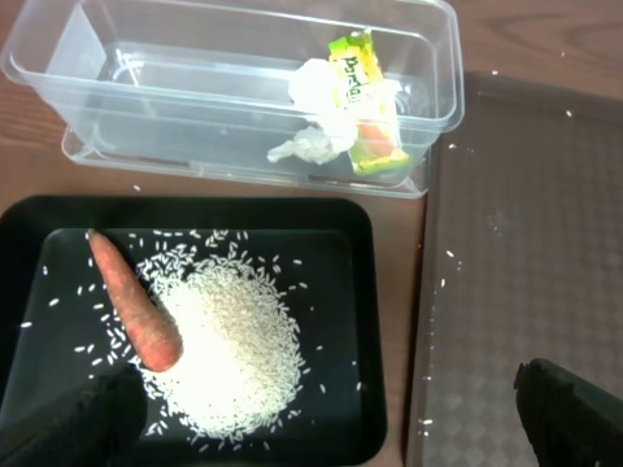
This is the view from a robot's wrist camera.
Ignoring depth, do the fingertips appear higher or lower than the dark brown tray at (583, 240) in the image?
lower
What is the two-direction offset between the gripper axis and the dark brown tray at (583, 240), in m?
0.231 metres right, 0.099 metres down
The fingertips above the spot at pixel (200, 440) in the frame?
yes
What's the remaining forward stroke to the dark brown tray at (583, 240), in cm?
26.9 centimetres
